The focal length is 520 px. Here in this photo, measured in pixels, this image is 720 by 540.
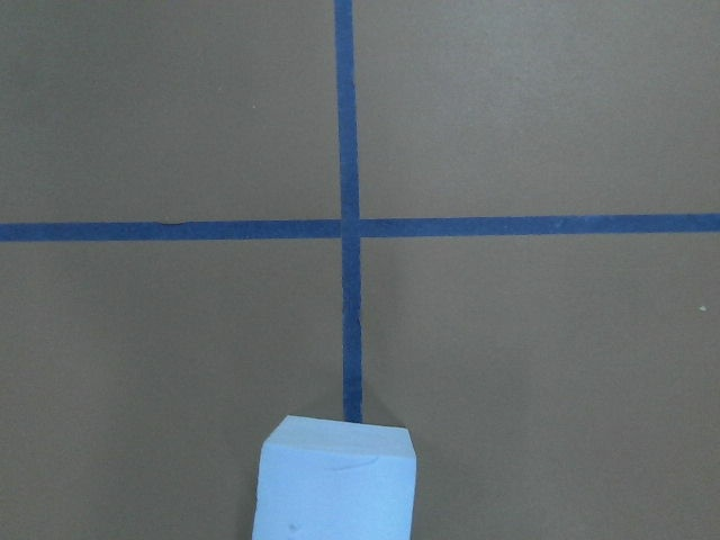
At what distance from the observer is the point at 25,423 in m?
0.263

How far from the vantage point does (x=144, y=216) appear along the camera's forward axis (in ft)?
0.897

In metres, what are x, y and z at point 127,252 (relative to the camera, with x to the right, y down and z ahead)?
(-0.122, -0.008, 0.272)

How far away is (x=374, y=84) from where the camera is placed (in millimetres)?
280

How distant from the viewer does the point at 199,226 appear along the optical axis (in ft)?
0.893

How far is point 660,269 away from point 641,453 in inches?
3.67

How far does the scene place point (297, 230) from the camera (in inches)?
10.68

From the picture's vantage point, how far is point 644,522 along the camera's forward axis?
0.253 metres

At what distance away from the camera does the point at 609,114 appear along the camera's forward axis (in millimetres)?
275

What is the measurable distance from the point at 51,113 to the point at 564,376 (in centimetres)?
30.5

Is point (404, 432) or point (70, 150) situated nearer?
point (404, 432)

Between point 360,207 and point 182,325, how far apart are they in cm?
11.0

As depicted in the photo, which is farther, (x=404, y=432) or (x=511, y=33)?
(x=511, y=33)

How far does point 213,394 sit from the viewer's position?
0.863 ft

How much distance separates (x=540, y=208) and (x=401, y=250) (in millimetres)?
76

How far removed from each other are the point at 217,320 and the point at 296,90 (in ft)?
0.424

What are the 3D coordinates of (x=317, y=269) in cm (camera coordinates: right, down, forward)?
(-2.2, 0.1, 26.9)

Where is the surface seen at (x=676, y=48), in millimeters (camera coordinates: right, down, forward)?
(171, -118, 279)

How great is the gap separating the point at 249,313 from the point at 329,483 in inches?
4.01

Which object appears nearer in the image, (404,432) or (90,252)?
(404,432)

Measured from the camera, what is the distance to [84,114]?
28.1cm
